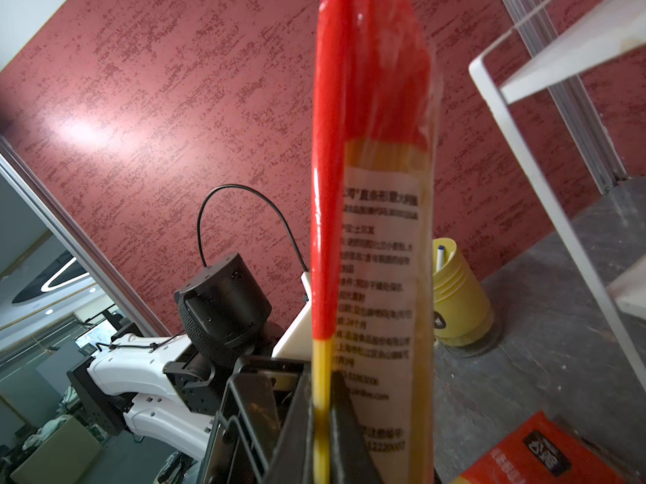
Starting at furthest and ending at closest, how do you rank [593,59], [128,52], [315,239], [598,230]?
1. [128,52]
2. [598,230]
3. [593,59]
4. [315,239]

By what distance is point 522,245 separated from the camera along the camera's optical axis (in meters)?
0.637

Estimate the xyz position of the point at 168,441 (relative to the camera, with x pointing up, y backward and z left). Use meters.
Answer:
(-0.254, -0.373, 0.210)

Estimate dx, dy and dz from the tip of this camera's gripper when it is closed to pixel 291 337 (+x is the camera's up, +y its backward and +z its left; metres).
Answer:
(-0.012, -0.091, 0.018)

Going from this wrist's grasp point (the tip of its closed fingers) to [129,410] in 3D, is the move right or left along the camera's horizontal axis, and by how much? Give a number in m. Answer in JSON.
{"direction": "left", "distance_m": 0.266}

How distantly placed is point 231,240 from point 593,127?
2.597 ft

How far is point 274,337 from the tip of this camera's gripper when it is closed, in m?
0.164

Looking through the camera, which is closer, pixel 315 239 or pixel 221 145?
pixel 315 239

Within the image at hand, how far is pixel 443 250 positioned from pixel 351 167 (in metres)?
0.445

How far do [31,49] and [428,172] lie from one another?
857 millimetres

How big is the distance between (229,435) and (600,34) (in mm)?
251

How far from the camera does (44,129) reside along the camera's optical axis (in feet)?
1.869

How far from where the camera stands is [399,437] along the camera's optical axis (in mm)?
80

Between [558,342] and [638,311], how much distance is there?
226 millimetres

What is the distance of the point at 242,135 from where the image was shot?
1.890 ft

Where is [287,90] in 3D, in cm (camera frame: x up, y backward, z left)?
(29.6, -55.9, 7.4)

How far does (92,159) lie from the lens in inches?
22.98

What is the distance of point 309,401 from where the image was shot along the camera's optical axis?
0.267ft

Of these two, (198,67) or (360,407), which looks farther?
(198,67)

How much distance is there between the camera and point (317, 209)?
0.075 meters

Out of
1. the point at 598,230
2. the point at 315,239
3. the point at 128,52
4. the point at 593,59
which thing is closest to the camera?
the point at 315,239

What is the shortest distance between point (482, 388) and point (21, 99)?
3.299ft

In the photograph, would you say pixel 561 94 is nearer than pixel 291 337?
No

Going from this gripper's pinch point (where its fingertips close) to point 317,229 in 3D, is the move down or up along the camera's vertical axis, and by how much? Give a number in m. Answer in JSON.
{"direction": "up", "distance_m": 0.051}

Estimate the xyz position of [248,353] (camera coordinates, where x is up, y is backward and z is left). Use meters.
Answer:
(-0.088, -0.232, 0.063)

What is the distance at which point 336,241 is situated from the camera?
2.96 inches

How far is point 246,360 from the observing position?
170 mm
